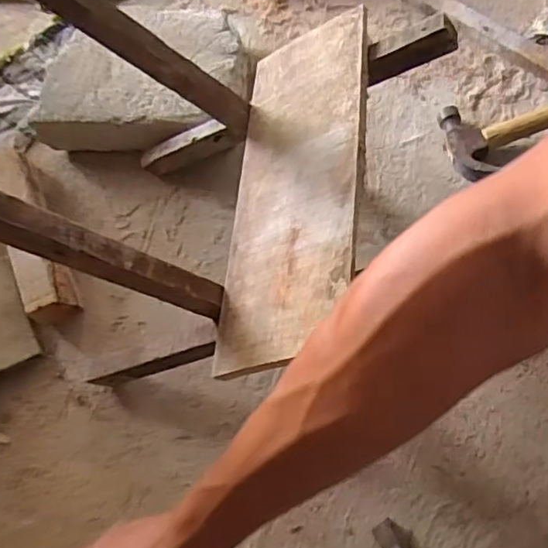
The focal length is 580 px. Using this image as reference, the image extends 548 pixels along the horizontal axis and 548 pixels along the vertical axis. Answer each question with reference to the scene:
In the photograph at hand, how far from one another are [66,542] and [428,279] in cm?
53.6

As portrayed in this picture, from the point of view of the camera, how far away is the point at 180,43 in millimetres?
789

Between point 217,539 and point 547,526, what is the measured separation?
0.37 m

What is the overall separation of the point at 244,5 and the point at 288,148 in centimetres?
45.6

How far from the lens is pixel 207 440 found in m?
0.64

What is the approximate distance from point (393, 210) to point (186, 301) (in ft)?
0.96

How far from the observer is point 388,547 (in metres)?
0.54

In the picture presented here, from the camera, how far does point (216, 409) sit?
0.65 metres

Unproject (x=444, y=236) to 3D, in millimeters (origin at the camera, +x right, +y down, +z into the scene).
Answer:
(74, -16, 233)

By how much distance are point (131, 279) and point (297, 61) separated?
0.906 ft

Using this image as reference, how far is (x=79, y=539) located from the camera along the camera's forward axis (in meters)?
0.62

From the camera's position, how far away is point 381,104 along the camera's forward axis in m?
0.76

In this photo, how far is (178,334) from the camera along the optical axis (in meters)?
0.59

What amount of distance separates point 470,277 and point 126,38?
431 millimetres

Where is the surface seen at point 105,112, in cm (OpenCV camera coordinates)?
(-19.5, -20.2, 77.0)

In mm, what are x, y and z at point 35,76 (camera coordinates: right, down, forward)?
(-323, -285, 908)

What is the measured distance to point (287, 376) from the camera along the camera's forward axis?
29.0 cm

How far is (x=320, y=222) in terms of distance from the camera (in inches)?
19.06
